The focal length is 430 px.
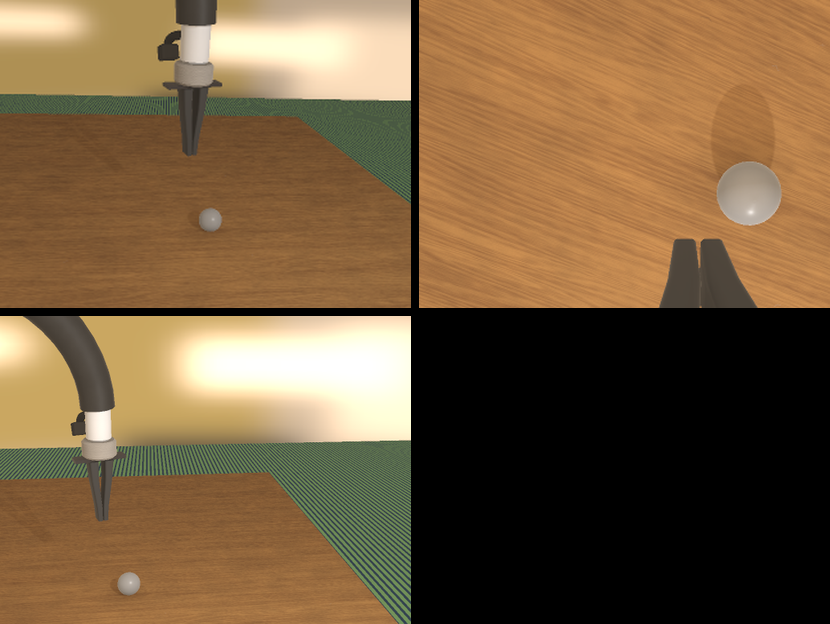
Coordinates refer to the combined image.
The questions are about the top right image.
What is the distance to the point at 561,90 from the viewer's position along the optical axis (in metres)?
0.304

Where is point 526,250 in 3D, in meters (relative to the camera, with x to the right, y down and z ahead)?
(-0.072, 0.073, 0.325)

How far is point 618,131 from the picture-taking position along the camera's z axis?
0.998ft

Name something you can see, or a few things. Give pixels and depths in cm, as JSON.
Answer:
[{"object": "ball", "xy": [749, 193], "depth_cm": 25.9}]

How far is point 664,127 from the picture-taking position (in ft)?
0.985

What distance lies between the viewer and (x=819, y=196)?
0.970 feet

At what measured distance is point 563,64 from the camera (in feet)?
0.988

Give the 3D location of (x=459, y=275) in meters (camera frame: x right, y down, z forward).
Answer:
(-0.124, 0.093, 0.334)

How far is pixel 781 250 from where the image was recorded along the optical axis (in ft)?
1.000

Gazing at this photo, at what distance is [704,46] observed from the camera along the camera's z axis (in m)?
0.289

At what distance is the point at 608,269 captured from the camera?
32.1 centimetres
